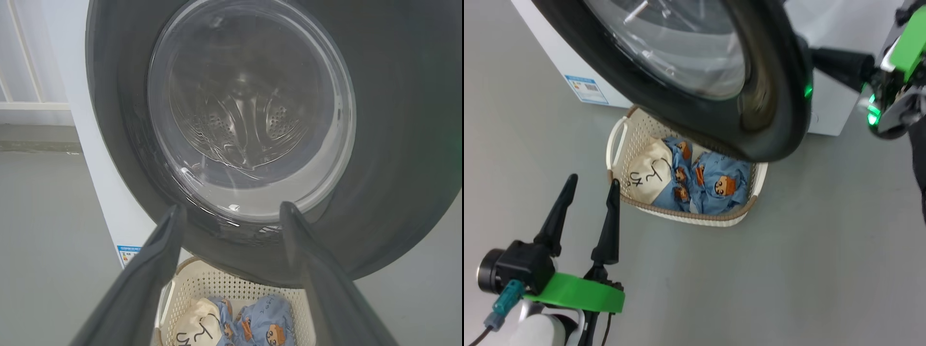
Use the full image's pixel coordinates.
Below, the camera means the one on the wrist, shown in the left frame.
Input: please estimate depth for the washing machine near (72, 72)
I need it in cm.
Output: About 36.6 centimetres.
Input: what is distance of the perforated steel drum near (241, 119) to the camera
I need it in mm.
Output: About 446 millimetres.
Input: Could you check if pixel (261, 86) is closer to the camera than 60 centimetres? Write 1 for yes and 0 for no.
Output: 1
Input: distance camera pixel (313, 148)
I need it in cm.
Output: About 43.2 centimetres.
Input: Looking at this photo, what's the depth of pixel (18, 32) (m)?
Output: About 1.011 metres.
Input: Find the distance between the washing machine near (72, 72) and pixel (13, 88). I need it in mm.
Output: About 1164 millimetres.
